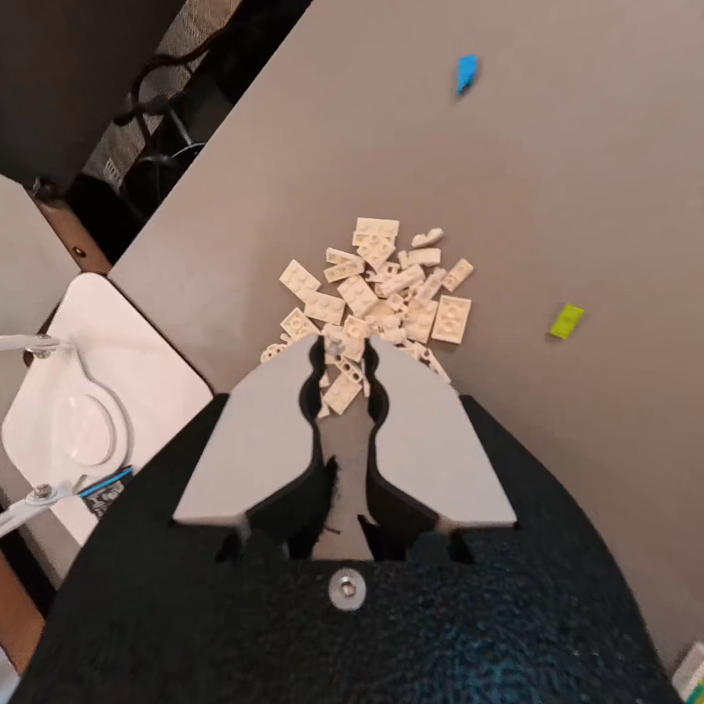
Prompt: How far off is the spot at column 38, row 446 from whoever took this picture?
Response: The camera is 291 millimeters from the spot at column 38, row 446.

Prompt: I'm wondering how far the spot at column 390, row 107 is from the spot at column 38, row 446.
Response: Straight line: 400 millimeters.

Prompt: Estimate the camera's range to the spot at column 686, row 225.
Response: 155 millimeters, roughly.

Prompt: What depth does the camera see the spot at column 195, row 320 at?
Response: It's 234 millimeters away.

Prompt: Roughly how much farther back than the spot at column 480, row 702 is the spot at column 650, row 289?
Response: That's about 122 millimeters.

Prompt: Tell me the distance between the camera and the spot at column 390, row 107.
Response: It's roughly 183 millimeters from the lens.

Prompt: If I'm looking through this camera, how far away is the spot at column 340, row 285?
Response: It's roughly 198 millimeters from the lens.

